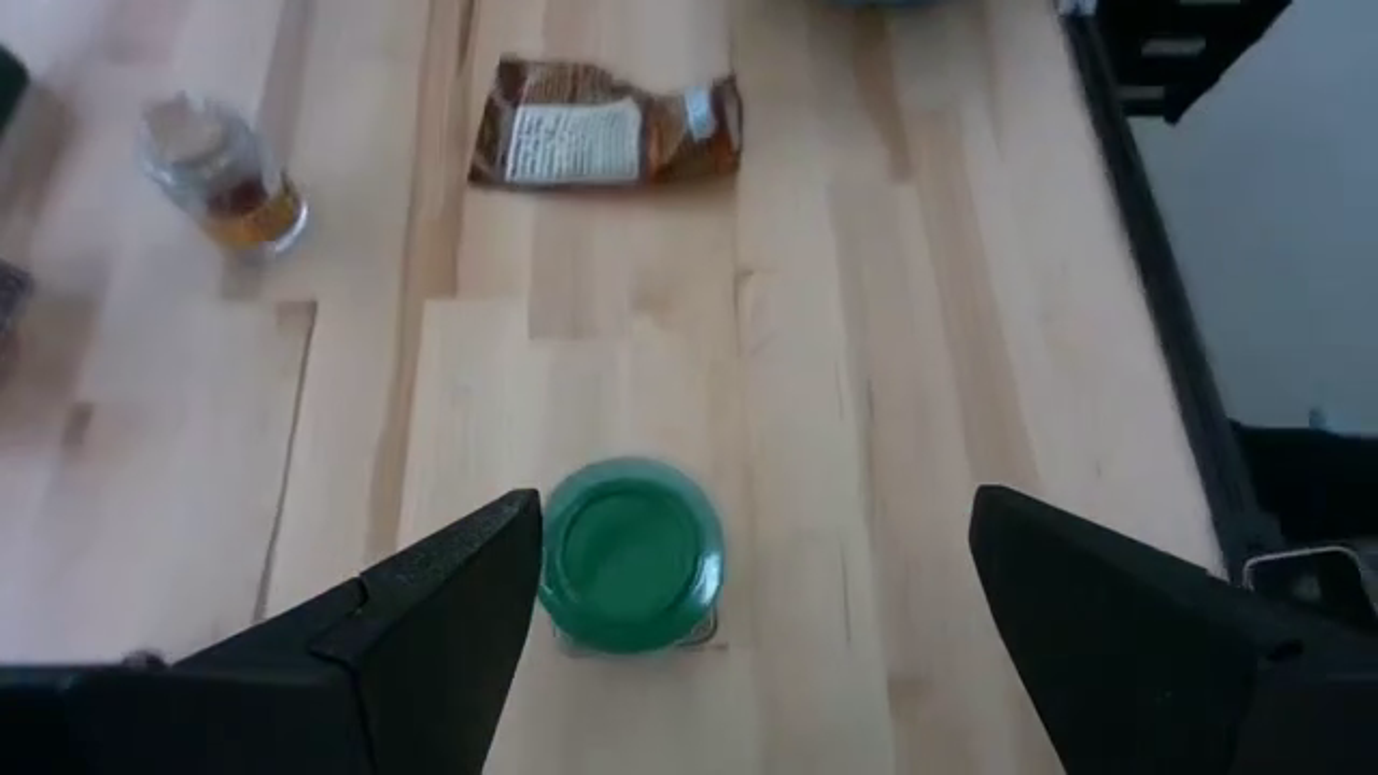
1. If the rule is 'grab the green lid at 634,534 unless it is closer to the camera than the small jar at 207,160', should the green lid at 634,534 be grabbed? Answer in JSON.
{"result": "no"}
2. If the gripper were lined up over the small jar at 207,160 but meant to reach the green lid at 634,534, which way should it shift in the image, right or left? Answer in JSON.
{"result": "right"}
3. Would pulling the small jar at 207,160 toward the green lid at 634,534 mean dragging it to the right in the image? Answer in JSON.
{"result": "yes"}
